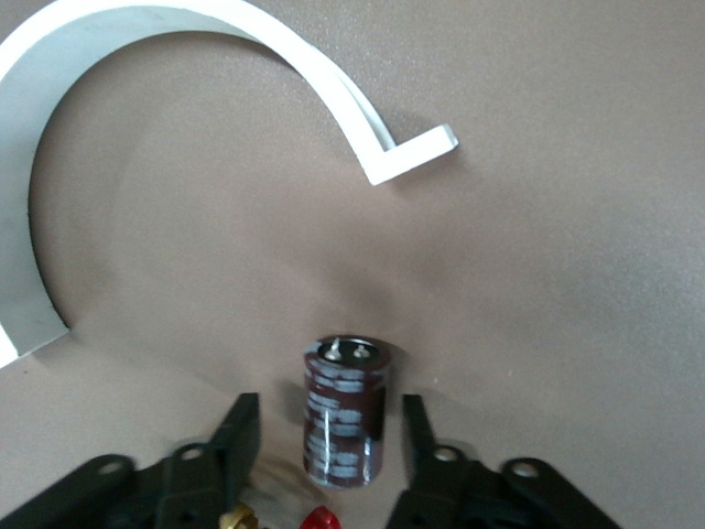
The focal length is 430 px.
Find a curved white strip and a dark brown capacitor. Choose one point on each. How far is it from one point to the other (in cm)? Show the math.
Curved white strip: at (182, 20), depth ≈ 13.2 cm
Dark brown capacitor: at (343, 411), depth ≈ 14.1 cm
Difference across the image ≈ 13.4 cm
Depth difference = 14.1 − 13.2 = 0.9 cm
Total distance = √(difference across the image² + depth difference²) = √(13.4² + 0.9²) = 13.4 cm
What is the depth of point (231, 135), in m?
0.150
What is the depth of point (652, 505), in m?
0.161
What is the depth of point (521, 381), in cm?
15.7
